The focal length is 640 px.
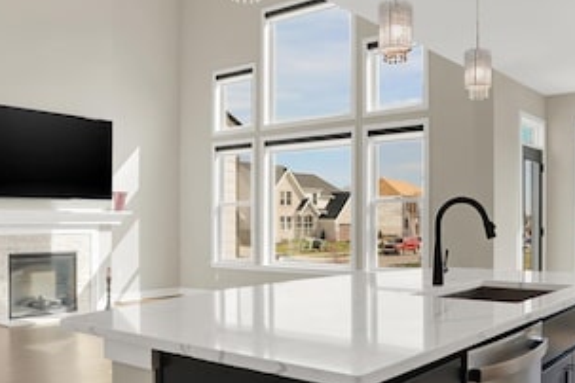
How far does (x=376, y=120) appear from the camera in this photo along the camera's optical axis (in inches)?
305

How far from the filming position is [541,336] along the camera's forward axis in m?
2.19

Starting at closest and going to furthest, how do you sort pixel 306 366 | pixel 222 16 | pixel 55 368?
pixel 306 366, pixel 55 368, pixel 222 16

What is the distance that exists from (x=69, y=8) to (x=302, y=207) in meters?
3.89

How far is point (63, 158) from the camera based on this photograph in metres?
7.86

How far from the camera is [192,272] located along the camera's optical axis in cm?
965

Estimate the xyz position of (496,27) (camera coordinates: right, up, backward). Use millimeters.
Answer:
(1666, 1304, -5128)

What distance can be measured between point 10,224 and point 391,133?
4.55 m

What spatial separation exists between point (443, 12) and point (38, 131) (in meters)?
5.00

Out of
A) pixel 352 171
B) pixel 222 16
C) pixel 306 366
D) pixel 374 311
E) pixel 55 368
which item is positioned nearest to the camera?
pixel 306 366

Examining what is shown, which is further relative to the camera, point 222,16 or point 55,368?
point 222,16

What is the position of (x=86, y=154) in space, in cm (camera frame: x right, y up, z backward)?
(-254, 46, -811)

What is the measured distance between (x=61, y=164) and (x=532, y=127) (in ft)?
18.5

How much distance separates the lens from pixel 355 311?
79.5 inches

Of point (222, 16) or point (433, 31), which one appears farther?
point (222, 16)

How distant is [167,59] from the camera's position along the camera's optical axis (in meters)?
9.82

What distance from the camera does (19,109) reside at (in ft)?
24.6

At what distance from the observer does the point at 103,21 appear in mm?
8479

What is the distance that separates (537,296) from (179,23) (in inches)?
333

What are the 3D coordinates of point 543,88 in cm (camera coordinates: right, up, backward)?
(292, 117, -729)

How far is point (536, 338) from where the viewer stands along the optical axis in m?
2.10

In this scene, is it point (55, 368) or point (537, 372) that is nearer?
point (537, 372)

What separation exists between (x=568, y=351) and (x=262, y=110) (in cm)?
682
